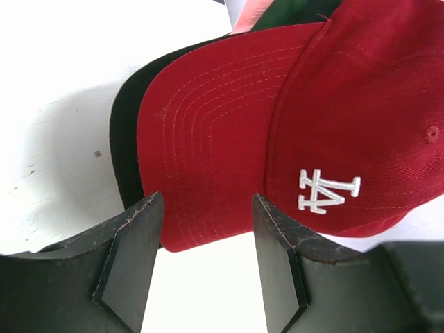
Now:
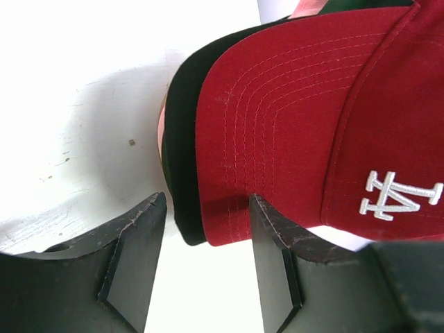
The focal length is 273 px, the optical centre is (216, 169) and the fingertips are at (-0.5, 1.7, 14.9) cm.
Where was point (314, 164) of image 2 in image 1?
[252, 168]
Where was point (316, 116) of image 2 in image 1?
[247, 123]
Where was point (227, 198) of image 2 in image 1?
[174, 205]
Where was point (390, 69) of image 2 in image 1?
[308, 78]
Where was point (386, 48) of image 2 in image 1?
[305, 59]
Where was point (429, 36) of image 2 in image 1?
[339, 47]
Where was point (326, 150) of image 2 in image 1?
[261, 153]
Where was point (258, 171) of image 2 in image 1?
[199, 178]
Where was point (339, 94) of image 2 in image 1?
[268, 103]
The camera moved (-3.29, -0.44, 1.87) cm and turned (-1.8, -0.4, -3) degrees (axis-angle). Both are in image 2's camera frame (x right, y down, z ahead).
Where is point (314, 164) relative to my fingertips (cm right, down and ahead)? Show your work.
Match in image 1: (252, 168)
Lens distortion: small
Corrected for the turn = (252, 168) rotated by (1.8, 0.4, 3) degrees = (254, 161)
Shift in x = 254 - 314 = -60 px
Pixels from centre = 254 - 216 = 38 px
Depth = (focal length · move right - pixels from centre · move ahead) / shift = (273 · (-3.29) - 38 · 1.87) / (-60) = (-898.17 - 71.06) / (-60) = -969.23 / (-60) = 16.2 cm
Right of the camera = (x - centre x) · depth / focal length = (314 - 216) · 16.2 / 273 = 5.8 cm
Down from the camera = (y - centre y) · depth / focal length = (164 - 169) · 16.2 / 273 = -0.3 cm
From the fingertips = (right, down, depth) - fingertips = (5.8, -0.3, 16.2) - (-0.5, 1.7, 14.9) = (6.3, -2.0, 1.3) cm
Between the fingers? no
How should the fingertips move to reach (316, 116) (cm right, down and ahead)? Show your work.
Match in image 1: (247, 123)
Lens distortion: small
Corrected for the turn = (247, 123) rotated by (1.8, 0.4, 3) degrees = (252, 116)
Shift in x = 252 - 316 = -64 px
Pixels from centre = 252 - 216 = 36 px
Depth = (focal length · move right - pixels from centre · move ahead) / shift = (273 · (-3.29) - 36 · 1.87) / (-64) = (-898.17 - 67.32) / (-64) = -965.49 / (-64) = 15.1 cm
Right of the camera = (x - centre x) · depth / focal length = (316 - 216) · 15.1 / 273 = 5.5 cm
Down from the camera = (y - centre y) · depth / focal length = (116 - 169) · 15.1 / 273 = -2.9 cm
From the fingertips = (right, down, depth) - fingertips = (5.5, -2.9, 15.1) - (-0.5, 1.7, 14.9) = (6.0, -4.6, 0.2) cm
Between the fingers? no
